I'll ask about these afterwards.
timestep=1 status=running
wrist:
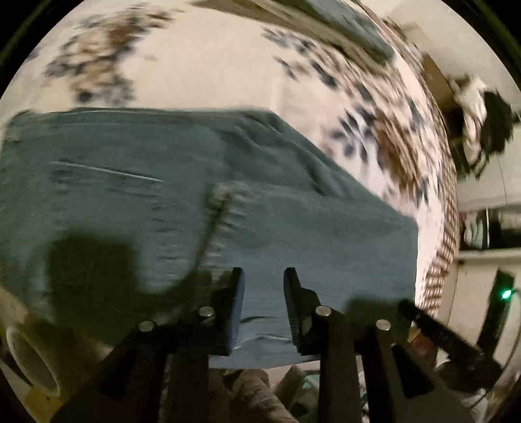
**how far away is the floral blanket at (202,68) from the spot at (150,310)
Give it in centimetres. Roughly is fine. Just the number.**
23

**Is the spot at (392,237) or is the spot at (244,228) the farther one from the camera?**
spot at (392,237)

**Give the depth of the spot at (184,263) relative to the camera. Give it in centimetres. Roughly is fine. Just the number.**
15

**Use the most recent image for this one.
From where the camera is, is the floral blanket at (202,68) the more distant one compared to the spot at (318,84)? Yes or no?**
No

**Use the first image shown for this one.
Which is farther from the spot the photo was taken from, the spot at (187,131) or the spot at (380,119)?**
spot at (380,119)

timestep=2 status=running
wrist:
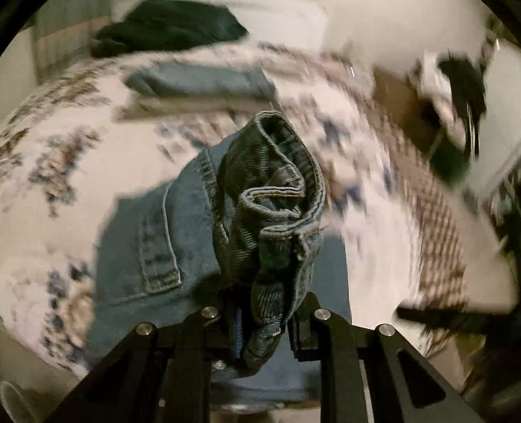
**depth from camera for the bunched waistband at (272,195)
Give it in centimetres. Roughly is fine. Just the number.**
7

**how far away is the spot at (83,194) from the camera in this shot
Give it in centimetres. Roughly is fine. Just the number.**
23

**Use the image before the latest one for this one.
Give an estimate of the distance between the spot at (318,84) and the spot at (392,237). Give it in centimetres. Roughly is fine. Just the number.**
22

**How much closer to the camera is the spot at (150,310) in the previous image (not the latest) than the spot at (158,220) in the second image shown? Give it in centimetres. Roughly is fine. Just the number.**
9

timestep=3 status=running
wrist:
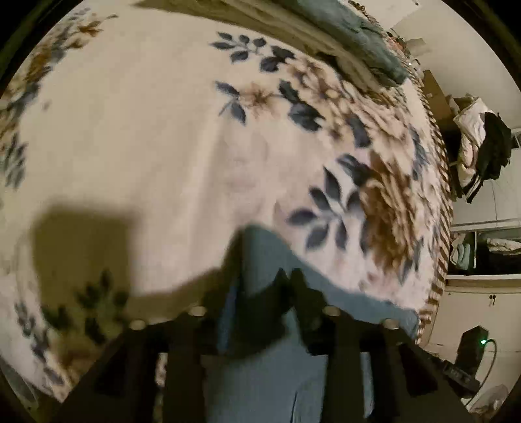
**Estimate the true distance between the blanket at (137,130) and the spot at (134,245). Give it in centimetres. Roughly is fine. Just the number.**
7

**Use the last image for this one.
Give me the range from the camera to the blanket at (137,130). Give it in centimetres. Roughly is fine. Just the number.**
10

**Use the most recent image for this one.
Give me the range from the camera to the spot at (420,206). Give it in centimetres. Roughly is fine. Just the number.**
24

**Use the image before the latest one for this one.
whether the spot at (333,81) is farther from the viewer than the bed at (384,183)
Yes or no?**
Yes

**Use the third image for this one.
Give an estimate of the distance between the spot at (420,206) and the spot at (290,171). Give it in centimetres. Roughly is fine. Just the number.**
25

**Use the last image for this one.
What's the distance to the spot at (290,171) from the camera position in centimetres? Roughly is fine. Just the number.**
14

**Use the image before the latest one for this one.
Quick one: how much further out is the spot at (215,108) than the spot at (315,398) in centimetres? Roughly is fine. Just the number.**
24

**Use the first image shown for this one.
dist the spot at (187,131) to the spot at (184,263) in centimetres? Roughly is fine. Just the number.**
11

